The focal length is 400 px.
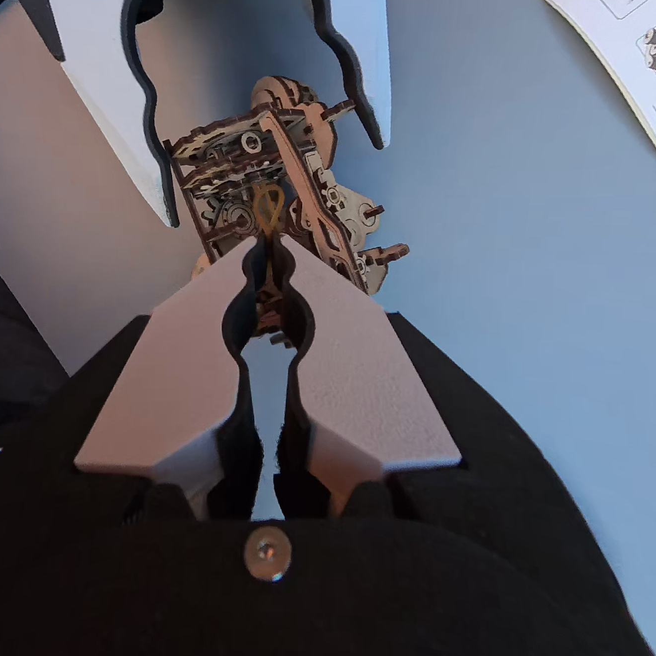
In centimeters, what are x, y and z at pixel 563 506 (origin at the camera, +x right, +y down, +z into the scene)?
(3.3, 2.5, 6.8)

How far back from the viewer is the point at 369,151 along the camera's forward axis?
0.20 meters

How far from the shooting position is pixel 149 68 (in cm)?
18.1

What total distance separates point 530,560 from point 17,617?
0.207ft

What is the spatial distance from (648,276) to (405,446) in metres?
0.20

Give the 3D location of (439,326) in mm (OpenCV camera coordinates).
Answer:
(54, -4, 218)

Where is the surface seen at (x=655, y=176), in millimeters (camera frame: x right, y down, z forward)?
(149, -73, 200)

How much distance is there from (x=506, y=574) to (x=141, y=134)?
0.14 meters

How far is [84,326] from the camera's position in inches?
8.46

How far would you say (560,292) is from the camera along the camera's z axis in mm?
214

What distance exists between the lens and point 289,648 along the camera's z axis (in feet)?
0.16

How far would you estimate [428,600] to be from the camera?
0.174 ft

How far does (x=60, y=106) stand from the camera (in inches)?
7.26

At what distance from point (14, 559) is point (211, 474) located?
30 millimetres

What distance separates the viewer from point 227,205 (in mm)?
146

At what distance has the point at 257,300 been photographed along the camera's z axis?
0.463 feet
